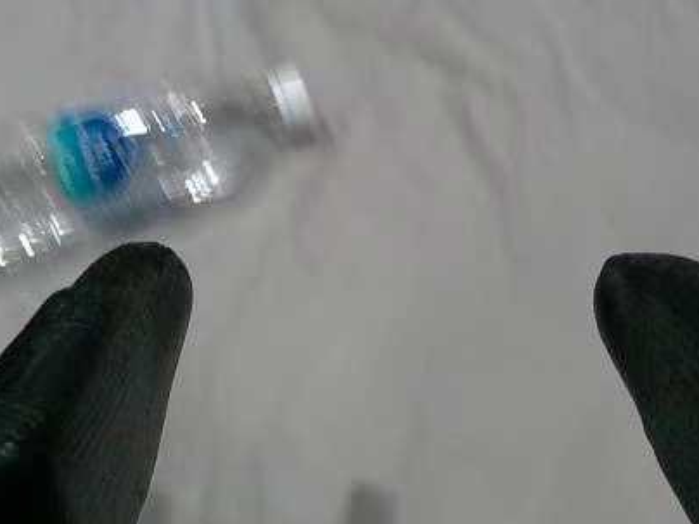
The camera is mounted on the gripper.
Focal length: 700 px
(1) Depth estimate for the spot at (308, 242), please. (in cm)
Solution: 31.0 centimeters.
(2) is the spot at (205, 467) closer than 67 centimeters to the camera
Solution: Yes.
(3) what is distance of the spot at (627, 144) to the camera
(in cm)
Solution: 30.1 centimeters.
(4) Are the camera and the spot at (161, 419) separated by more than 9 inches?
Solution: No.
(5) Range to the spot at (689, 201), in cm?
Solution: 28.2 centimeters.
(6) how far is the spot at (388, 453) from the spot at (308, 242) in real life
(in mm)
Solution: 97 millimeters.
